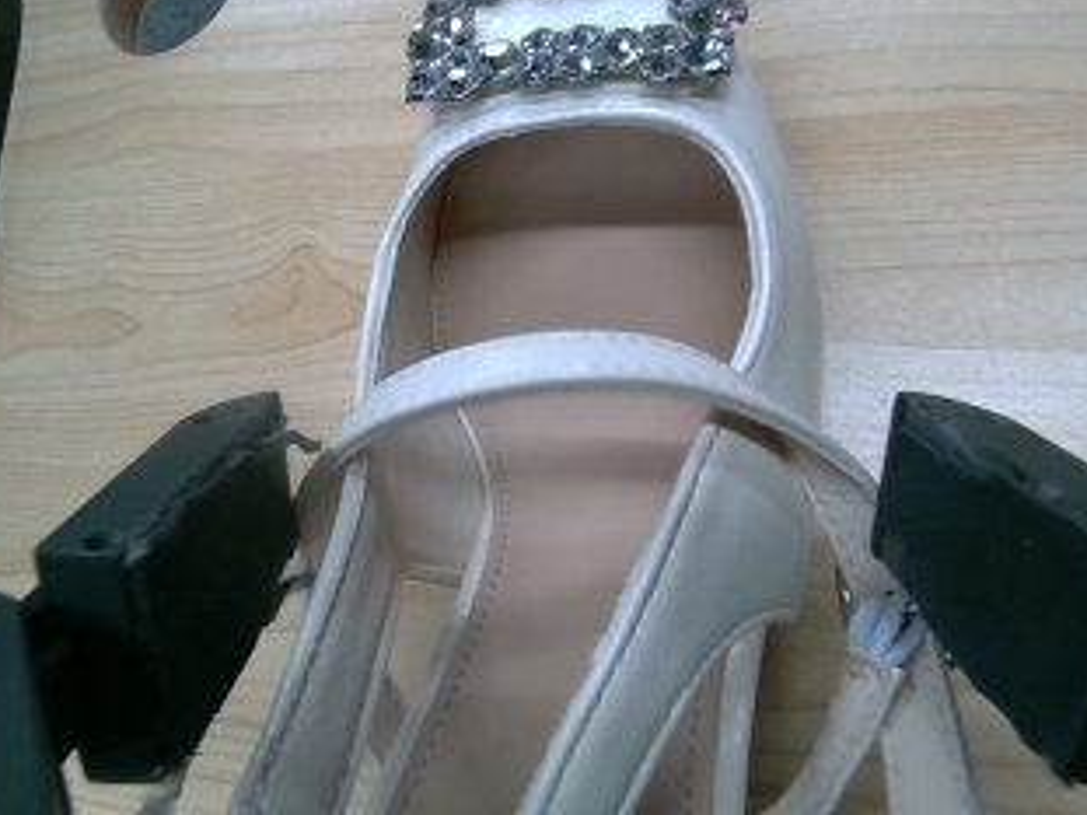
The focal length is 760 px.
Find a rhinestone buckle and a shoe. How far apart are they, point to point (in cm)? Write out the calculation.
Rhinestone buckle: pixel (578, 36), depth ≈ 12.2 cm
Shoe: pixel (571, 501), depth ≈ 13.2 cm
Offset across the image ≈ 7.6 cm
Depth offset = 13.2 - 12.2 = 1.0 cm
Straight-line distance = √(offset across the image² + depth offset²) = √(7.6² + 1.0²) = 7.7 cm
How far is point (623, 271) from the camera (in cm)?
14.9
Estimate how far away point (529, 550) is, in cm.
13.3
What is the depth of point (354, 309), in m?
0.176
